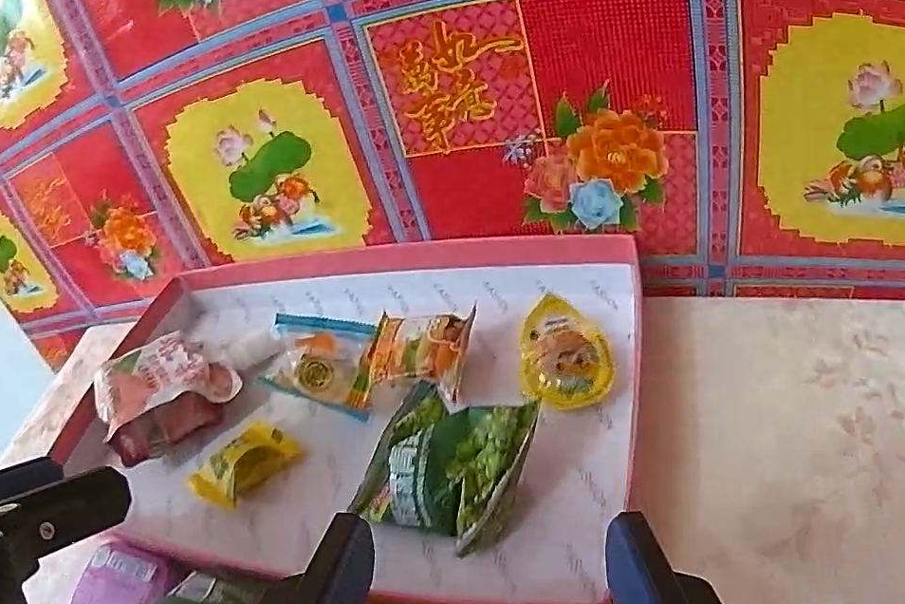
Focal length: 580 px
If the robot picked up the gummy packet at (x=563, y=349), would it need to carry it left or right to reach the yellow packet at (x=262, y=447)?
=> Left
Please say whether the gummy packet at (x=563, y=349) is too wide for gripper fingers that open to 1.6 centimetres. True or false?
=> True
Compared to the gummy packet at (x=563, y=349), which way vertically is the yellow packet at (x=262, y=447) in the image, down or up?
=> Down
